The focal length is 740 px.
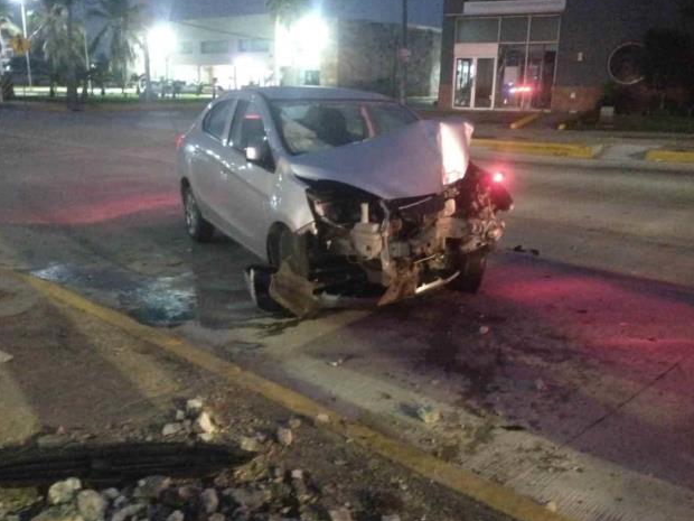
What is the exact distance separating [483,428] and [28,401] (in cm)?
265

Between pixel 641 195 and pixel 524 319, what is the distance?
683cm

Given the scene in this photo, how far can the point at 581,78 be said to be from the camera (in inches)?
1249

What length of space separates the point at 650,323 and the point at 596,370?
1.19m

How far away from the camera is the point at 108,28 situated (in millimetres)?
58659

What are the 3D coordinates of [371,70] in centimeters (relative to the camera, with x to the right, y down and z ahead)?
(206, -1630, 6291)

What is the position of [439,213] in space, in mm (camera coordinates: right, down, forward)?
(696, -355, 5537)

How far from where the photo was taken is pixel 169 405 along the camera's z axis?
4.33 metres

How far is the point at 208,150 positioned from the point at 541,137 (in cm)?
1698

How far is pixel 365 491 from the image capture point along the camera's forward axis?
3473mm

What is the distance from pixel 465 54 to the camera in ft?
113

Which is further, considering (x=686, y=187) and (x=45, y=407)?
(x=686, y=187)

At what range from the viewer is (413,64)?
2530 inches

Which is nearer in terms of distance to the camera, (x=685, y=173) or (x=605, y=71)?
(x=685, y=173)

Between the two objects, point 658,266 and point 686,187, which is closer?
point 658,266

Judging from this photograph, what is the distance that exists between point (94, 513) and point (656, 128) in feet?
80.2

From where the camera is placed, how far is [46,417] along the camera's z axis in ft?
13.6

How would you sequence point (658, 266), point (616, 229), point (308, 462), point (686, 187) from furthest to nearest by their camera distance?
point (686, 187), point (616, 229), point (658, 266), point (308, 462)

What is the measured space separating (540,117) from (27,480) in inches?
1148

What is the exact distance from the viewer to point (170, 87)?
6590cm

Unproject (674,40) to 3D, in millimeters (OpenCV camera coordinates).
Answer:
(12008, -8046, 26859)

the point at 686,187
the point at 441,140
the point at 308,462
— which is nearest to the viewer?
the point at 308,462

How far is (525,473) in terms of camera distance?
3652 mm
